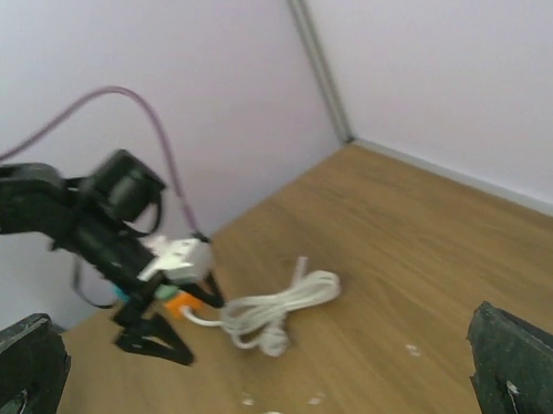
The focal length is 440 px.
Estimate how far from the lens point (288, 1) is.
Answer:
32.2 in.
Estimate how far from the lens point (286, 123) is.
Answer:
36.0 in.
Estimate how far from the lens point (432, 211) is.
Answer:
26.0 in.
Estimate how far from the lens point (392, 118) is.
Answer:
31.5 in.
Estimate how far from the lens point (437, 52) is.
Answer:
23.7 in.
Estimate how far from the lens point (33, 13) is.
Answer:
25.3 in.
